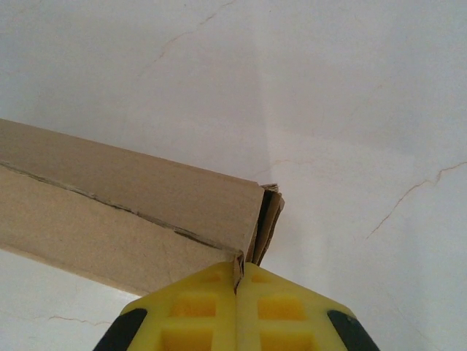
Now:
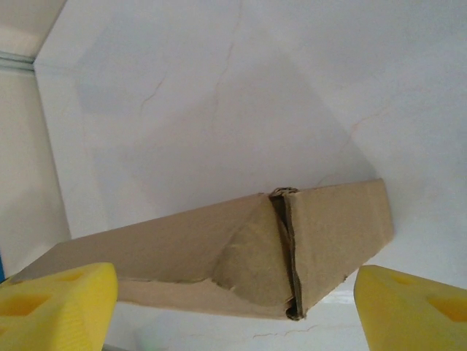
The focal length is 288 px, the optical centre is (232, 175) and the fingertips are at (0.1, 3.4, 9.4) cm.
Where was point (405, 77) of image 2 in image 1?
[332, 148]
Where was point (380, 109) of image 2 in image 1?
[303, 160]
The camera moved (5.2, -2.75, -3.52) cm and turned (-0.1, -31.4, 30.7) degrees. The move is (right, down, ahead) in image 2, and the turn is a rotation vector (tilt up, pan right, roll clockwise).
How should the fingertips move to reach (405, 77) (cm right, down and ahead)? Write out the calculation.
In image 1: (332, 148)
Lens distortion: small
Corrected for the turn = (332, 148) rotated by (0.1, 31.4, -30.7) degrees = (521, 14)
Parallax in x = 521 - 405 = 116 px
Pixels from centre = 521 - 232 = 289 px
Depth = (focal length * move right - pixels from centre * move ahead) / parallax = (288 * 5.2 - 289 * (-3.52)) / 116 = (1497.6 - (-1017.28)) / 116 = 2514.88 / 116 = 21.7 cm
Right of the camera: about 13.2 cm
Down from the camera: about -7.5 cm
Offset = (right, down, depth) - fingertips = (13.2, -7.5, 21.7) - (0.1, 3.4, 9.4) = (13.1, -10.9, 12.3) cm
Is that point where the fingertips would close? no
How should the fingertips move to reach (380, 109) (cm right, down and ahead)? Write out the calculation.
In image 1: (303, 160)
Lens distortion: small
Corrected for the turn = (303, 160) rotated by (0.1, 31.4, -30.7) degrees = (483, 56)
Parallax in x = 483 - 380 = 103 px
Pixels from centre = 483 - 232 = 251 px
Depth = (focal length * move right - pixels from centre * move ahead) / parallax = (288 * 5.2 - 251 * (-3.52)) / 103 = (1497.6 - (-883.52)) / 103 = 2381.12 / 103 = 23.1 cm
Right of the camera: about 12.0 cm
Down from the camera: about -5.4 cm
Offset = (right, down, depth) - fingertips = (12.0, -5.4, 23.1) - (0.1, 3.4, 9.4) = (11.9, -8.8, 13.7) cm
Is that point where the fingertips would close? no
